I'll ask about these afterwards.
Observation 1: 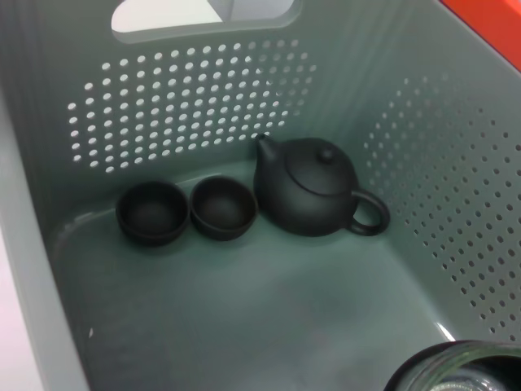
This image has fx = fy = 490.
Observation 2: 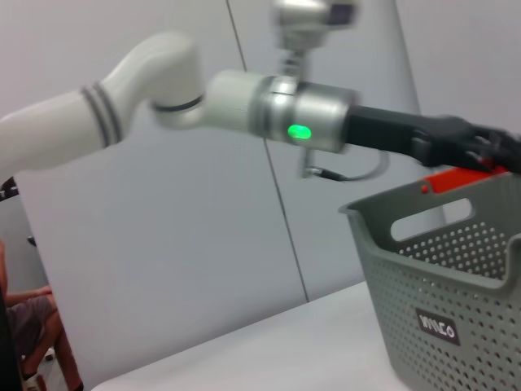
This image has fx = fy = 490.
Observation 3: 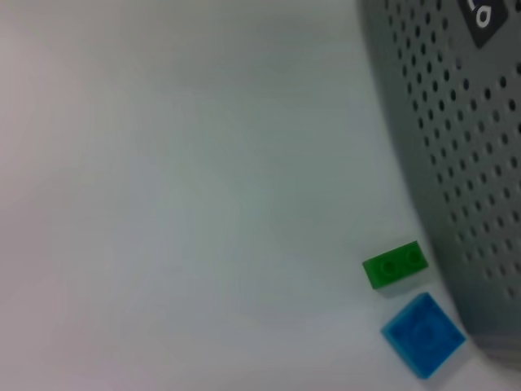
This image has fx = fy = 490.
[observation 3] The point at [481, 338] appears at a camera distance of 25.7 cm.
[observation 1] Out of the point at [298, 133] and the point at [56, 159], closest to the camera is the point at [56, 159].
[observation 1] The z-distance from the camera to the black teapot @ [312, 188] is 34.8 cm.
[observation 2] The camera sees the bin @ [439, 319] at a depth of 40.1 cm.
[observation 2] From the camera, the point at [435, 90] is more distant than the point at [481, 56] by 12.0 cm.
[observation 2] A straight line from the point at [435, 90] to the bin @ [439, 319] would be 53.7 cm long.
